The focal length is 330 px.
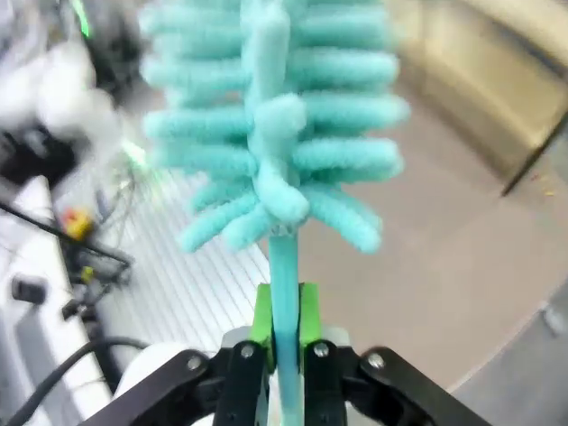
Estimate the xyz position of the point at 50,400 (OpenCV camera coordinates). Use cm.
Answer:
(-61.6, 49.1, 59.9)

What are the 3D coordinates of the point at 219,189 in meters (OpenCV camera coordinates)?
(-0.021, -0.008, 0.105)

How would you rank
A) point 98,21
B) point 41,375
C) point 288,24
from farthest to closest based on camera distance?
point 98,21 > point 41,375 > point 288,24

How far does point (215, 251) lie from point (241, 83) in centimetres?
70.9

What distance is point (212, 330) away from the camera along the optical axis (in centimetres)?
70.8

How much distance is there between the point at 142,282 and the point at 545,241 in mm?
930

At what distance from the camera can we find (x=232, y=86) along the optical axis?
0.090m

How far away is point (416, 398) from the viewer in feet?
0.247

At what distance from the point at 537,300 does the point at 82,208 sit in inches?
47.49

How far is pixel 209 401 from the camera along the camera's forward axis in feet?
0.308

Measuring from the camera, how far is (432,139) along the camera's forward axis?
23.81 inches

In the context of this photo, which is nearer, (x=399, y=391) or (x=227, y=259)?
(x=399, y=391)

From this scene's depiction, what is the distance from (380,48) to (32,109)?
88.2cm

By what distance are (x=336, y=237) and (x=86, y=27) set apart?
2.167 metres

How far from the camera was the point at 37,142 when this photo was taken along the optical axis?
1.701 metres

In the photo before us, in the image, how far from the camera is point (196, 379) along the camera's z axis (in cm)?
9.0

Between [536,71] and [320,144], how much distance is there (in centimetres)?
62.3

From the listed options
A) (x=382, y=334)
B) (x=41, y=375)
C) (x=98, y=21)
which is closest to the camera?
(x=382, y=334)

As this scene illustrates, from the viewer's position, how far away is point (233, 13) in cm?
8.5

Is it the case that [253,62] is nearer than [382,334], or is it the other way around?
[253,62]

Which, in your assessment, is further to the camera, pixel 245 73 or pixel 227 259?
pixel 227 259

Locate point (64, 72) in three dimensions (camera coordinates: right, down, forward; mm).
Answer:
(-534, -344, 617)

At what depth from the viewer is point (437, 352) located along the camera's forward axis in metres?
0.470
